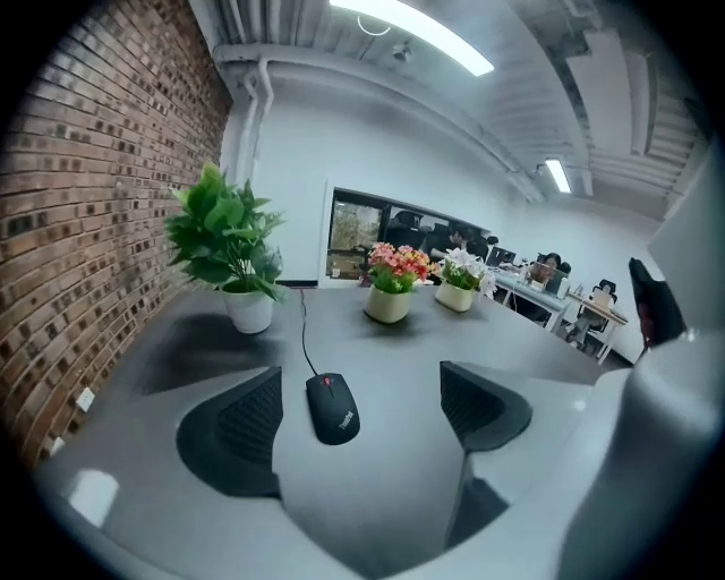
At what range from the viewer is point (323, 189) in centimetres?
190.4

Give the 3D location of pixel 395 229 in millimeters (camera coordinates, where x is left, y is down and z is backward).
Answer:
(-318, -590, -1666)

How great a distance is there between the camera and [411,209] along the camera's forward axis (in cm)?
260.3

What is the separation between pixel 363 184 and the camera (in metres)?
2.059

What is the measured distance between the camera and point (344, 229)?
243.5 cm

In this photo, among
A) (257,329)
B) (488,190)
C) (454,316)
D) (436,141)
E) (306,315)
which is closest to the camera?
(257,329)

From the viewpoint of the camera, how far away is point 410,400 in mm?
236

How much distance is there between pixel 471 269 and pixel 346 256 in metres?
2.214

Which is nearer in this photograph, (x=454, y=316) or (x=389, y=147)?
(x=454, y=316)

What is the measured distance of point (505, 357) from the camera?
1.162ft

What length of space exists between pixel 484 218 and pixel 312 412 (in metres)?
4.335

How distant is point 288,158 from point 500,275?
2.635 metres

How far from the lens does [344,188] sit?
199.7 centimetres

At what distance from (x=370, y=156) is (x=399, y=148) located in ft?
1.568

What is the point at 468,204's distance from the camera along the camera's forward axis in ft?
9.309

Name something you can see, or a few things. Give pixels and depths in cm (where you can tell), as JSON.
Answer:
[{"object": "black mouse", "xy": [333, 409], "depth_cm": 18.5}, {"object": "grey bench", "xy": [384, 333], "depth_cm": 39.3}, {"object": "green plant", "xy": [224, 244], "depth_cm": 22.2}, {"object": "brick wall", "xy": [91, 193]}]

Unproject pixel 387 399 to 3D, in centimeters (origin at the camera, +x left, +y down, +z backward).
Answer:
(-3.6, 17.1, -23.5)

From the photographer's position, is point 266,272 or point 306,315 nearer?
point 266,272
